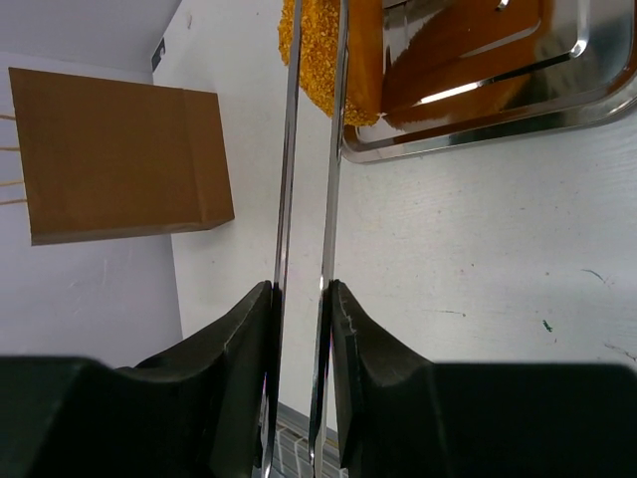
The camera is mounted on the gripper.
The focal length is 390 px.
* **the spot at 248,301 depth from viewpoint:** 12.0cm.
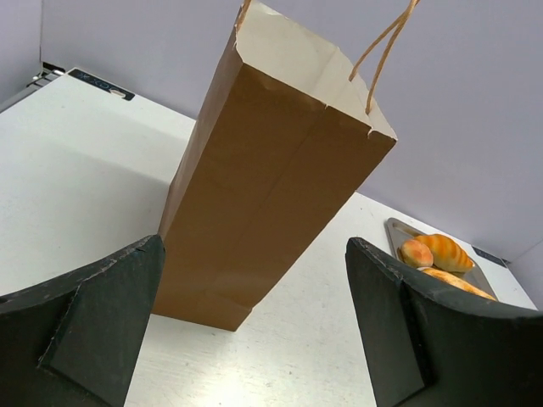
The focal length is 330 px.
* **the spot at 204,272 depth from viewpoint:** 29.6cm.
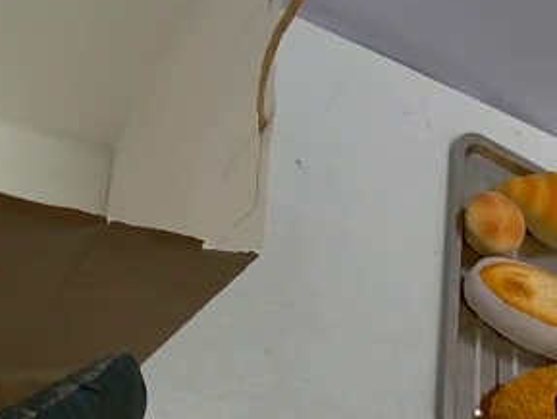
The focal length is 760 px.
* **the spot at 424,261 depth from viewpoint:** 68.5cm.
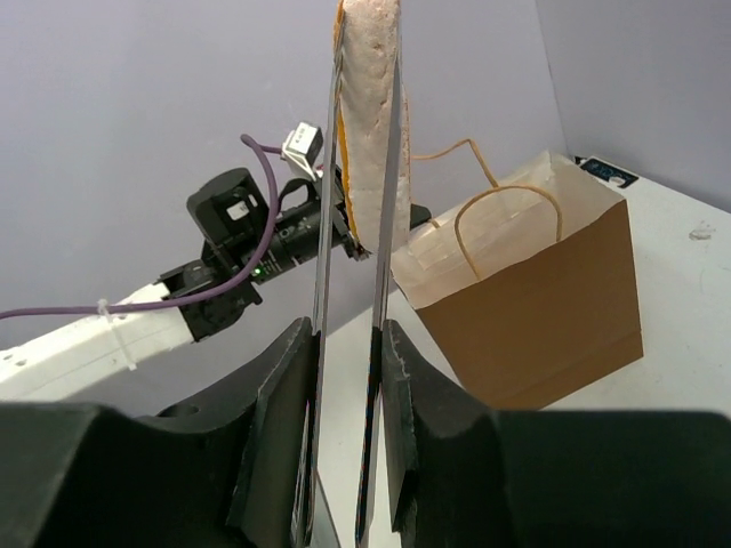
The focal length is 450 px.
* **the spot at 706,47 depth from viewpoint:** 52.1cm.
